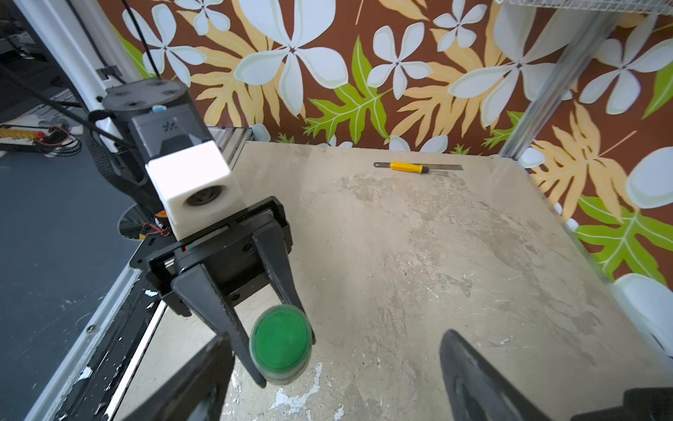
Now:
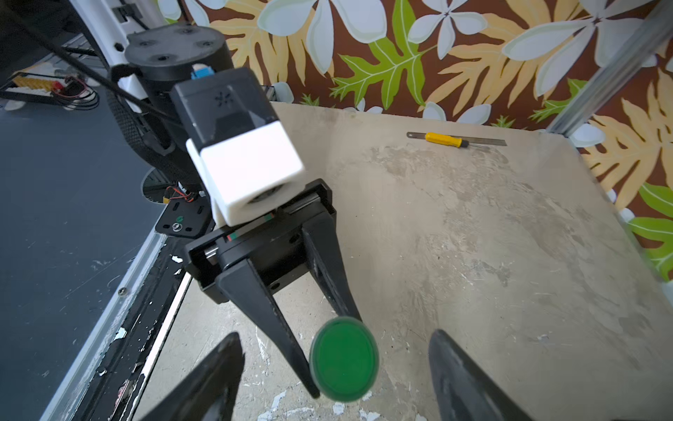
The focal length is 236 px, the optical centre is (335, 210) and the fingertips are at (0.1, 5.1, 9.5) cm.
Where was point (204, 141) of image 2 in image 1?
[151, 156]
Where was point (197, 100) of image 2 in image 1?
[148, 127]
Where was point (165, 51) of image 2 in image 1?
[136, 98]
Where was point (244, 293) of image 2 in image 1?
[197, 293]
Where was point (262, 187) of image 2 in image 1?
[195, 187]
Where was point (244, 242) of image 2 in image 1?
[199, 250]
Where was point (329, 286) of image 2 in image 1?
[276, 283]
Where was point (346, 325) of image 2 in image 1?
[285, 312]
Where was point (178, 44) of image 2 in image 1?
[147, 93]
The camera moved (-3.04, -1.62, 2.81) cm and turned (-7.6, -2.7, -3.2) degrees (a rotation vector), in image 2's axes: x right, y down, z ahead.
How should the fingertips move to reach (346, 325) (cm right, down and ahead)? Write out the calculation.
Match in image 1: (285, 312)
Lens distortion: small
With the camera's turn undone = (285, 312) rotated by (7.6, 2.7, 3.2) degrees = (294, 274)
Parallax in x = 294 − 346 = -52 px
Pixels from centre = 294 − 335 = -41 px
Depth = (focal length × move right − pixels from centre × move ahead) ÷ parallax = (236 × (-3.04) − (-41) × 2.81) ÷ (-52) = (-717.44 − (-115.21)) ÷ (-52) = -602.23 ÷ (-52) = 11.6 cm
Right of the camera ≈ 0.6 cm
Down from the camera ≈ 5.3 cm
From the fingertips = (right, down, depth) − fingertips = (0.6, 5.3, 11.6) − (0.1, 5.1, 9.5) = (0.5, 0.2, 2.1) cm
Would closing now pinch that exact spot? no
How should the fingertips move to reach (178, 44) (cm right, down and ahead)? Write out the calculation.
Match in image 1: (147, 93)
Lens distortion: small, but non-square pixels can throw off triangulation
Depth ≈ 14.8 cm
Right of the camera ≈ -9.8 cm
Down from the camera ≈ -9.7 cm
From the fingertips = (right, down, depth) − fingertips = (-9.8, -9.7, 14.8) − (0.1, 5.1, 9.5) = (-9.9, -14.8, 5.3) cm
Would closing now pinch that exact spot? no
